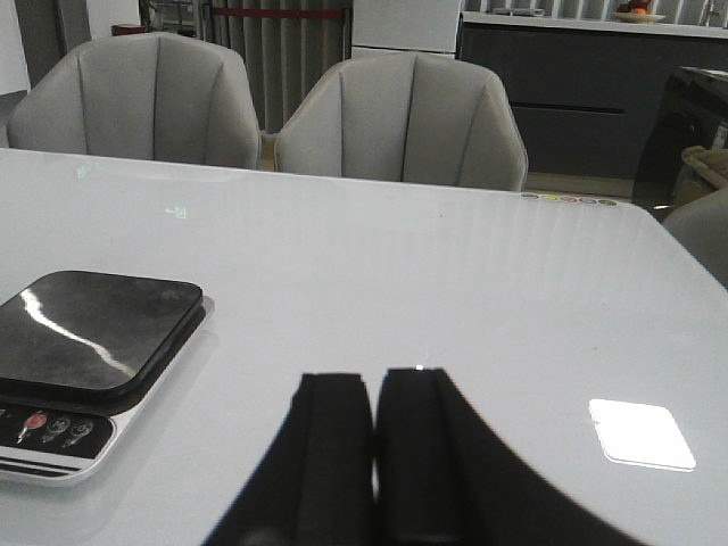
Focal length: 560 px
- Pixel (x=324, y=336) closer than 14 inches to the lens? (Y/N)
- N
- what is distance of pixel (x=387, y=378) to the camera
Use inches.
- 5.3 inches
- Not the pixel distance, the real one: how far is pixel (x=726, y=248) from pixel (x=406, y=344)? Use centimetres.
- 50.5 centimetres
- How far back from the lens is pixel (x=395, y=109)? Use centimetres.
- 115.6 centimetres
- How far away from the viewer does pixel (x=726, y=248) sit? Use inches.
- 28.5 inches
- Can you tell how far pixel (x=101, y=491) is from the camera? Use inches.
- 12.5 inches
